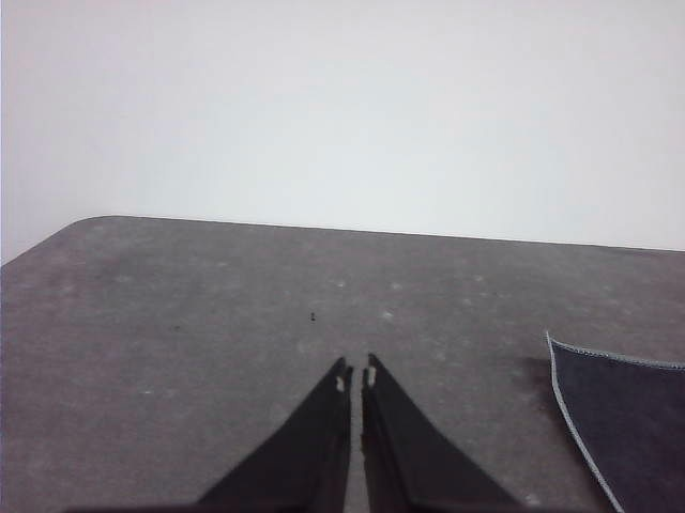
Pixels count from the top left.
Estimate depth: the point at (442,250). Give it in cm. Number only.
70.7
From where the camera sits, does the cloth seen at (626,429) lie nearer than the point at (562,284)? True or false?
True.
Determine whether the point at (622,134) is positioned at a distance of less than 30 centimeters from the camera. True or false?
False.
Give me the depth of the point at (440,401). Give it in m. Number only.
0.380
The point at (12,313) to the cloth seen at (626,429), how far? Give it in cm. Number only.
52.4
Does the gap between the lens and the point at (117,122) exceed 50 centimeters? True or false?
True.
